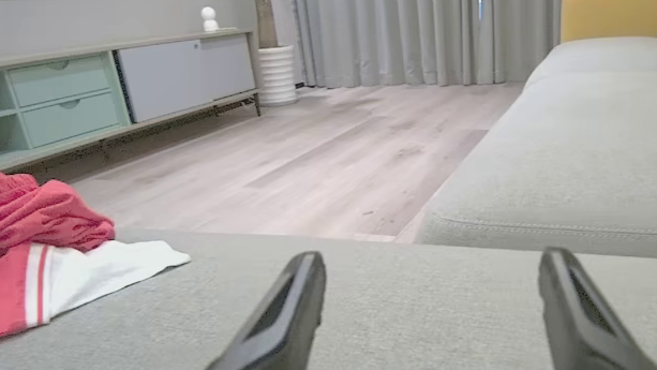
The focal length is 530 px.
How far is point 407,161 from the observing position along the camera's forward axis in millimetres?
2064

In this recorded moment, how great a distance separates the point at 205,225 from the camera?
1.71m

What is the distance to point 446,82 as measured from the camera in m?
3.81

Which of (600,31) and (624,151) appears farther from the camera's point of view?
(600,31)

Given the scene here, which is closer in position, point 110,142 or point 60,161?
point 60,161

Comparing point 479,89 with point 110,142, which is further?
point 479,89

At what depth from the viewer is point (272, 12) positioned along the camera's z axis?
3.61 meters

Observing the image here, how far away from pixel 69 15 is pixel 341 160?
1.46 m

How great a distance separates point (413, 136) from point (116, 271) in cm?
204.5

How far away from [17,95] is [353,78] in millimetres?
2450

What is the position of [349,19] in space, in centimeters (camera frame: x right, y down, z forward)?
(16.9, -121.0, 401.4)

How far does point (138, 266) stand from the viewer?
0.50 metres

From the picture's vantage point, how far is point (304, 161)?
88.29 inches

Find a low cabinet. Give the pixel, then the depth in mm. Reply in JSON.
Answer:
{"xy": [5, 106], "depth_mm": 2125}

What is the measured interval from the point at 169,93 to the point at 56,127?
58.4 centimetres

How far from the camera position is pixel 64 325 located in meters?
0.42

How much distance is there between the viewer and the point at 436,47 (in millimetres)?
3772

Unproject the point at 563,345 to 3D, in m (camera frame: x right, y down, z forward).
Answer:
(0.038, 0.027, 0.081)
